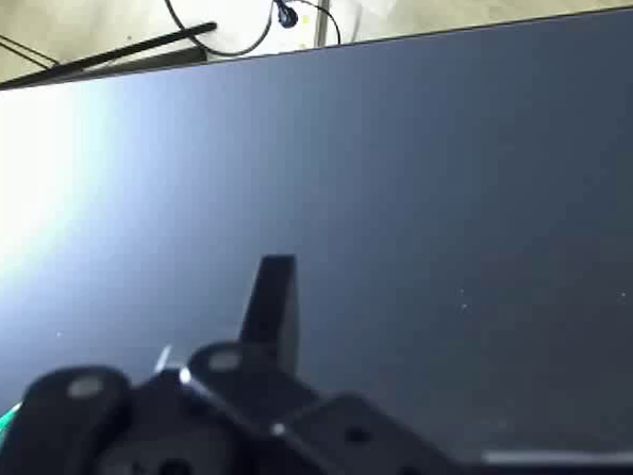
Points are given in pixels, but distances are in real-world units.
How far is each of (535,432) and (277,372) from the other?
570 mm

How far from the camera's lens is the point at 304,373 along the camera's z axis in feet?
2.23

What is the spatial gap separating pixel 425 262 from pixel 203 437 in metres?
0.51

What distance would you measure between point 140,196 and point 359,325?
21.3 cm

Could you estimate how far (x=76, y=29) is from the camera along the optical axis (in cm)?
147.2

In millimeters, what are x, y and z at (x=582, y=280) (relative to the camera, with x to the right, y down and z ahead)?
(202, 33, 582)

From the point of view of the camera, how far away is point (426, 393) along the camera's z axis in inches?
25.70

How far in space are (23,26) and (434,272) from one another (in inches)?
46.47

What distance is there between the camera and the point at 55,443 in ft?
0.33

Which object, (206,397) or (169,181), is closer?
(206,397)

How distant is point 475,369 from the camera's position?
0.63 m

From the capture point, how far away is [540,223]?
1.891 ft

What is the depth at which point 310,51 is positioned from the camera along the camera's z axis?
58.3 centimetres

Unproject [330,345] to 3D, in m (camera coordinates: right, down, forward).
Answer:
(0.013, 0.090, 0.663)

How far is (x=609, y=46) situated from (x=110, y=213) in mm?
425

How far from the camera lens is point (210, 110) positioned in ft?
2.04

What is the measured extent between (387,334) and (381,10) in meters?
0.80

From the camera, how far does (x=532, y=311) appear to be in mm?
602

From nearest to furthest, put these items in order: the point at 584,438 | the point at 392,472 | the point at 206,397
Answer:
the point at 392,472 < the point at 206,397 < the point at 584,438

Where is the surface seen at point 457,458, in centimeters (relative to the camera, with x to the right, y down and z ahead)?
(12.1, 18.7, 66.5)

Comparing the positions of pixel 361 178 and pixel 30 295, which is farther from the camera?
pixel 30 295

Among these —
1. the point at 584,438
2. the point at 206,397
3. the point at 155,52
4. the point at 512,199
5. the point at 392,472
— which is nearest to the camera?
the point at 392,472

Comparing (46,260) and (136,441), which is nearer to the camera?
(136,441)
